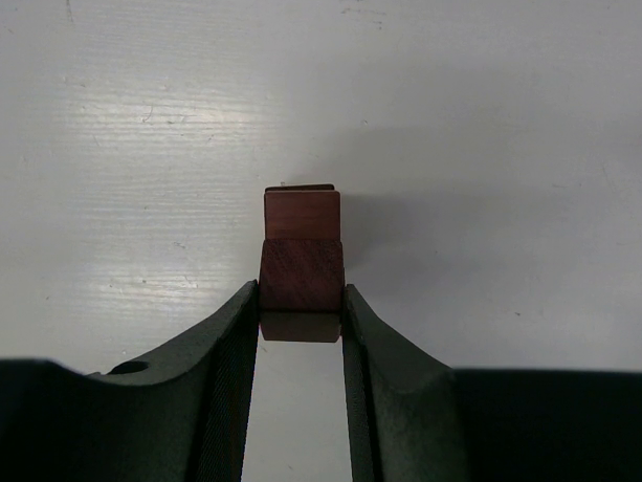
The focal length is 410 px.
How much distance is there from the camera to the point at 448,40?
0.252m

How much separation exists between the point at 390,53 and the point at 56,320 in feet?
0.910

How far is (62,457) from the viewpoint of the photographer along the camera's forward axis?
0.134ft

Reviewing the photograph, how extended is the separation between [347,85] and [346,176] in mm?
56

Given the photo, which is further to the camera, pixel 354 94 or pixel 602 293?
pixel 602 293

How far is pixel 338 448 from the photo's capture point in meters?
0.294

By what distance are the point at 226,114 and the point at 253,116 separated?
0.055ft

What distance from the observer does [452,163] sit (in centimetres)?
26.5

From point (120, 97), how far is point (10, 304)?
155mm

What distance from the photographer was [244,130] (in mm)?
256

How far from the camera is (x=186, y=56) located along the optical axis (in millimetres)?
247

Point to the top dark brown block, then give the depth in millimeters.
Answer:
[301,222], 159 millimeters

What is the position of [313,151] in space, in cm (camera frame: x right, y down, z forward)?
(-0.5, -5.7, 25.9)

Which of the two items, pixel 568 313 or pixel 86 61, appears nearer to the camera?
pixel 86 61

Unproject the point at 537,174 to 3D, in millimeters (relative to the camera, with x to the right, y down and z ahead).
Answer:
(142, -44, 268)

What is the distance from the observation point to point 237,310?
112 millimetres

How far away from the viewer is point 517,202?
271mm
